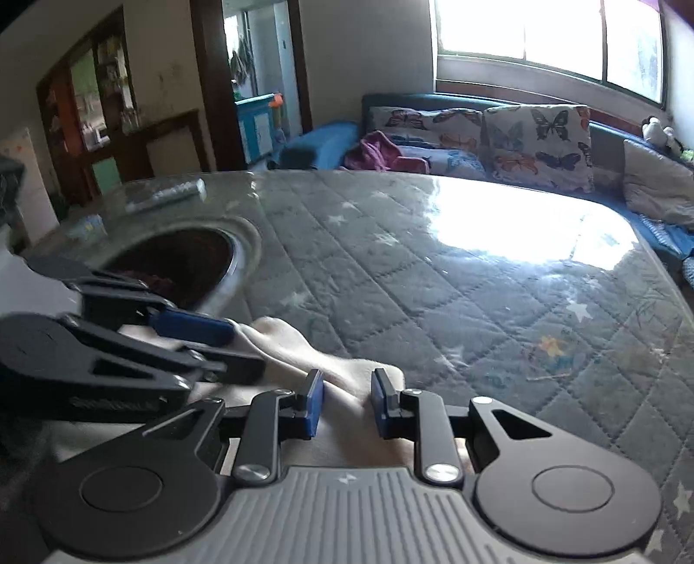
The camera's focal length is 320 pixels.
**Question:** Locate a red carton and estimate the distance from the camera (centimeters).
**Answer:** I can't answer that: there isn't a red carton in the photo.

**Question:** Find a remote. Give the pixel, then the depth in centimeters.
**Answer:** <169, 193>, 50 centimetres

**Question:** Are the camera and the spot at pixel <342, 86> separated by more than 80 centimetres? Return a boolean.
**Answer:** true

